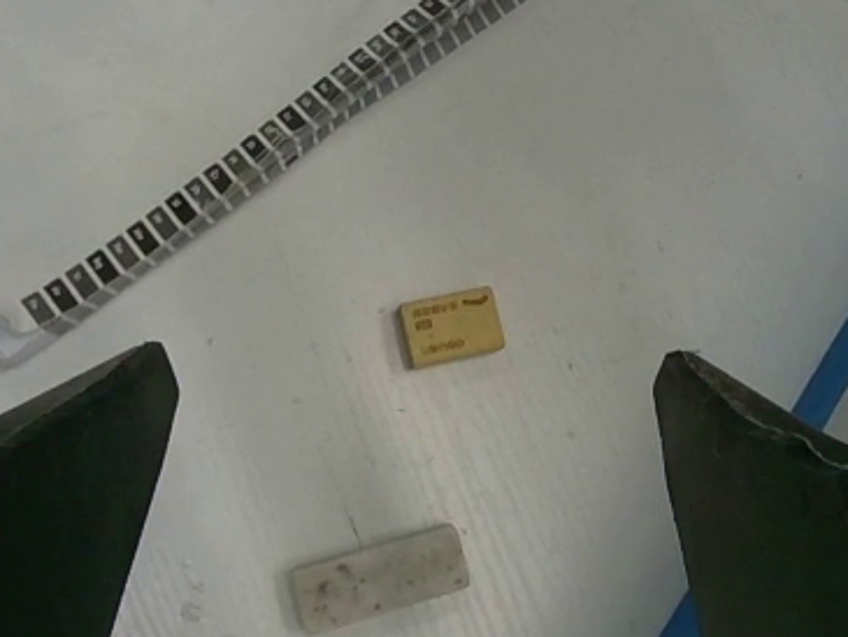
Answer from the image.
For the spiral-bound safety booklet at (56, 3) versus the small yellow eraser at (454, 326) in the camera frame, the vertical direction is up.
Taking the spiral-bound safety booklet at (56, 3) as reference, the small yellow eraser at (454, 326) appears on the right side in the photo.
the on-screen vertical direction for getting the small yellow eraser at (454, 326) to the grey eraser at (379, 577) is down
To reach the spiral-bound safety booklet at (56, 3), the grey eraser at (379, 577) would have to move horizontally in the image, toward the left.
